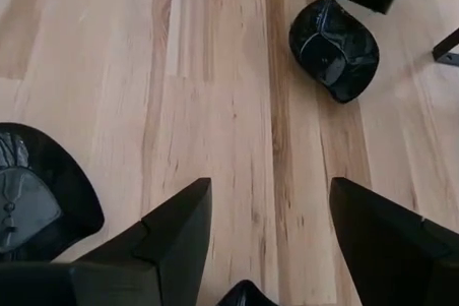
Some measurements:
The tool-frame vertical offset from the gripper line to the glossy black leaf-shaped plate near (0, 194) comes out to 2 inches down.
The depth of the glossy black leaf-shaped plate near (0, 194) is 8 inches.
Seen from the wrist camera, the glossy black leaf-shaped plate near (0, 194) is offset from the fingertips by 6 inches left.
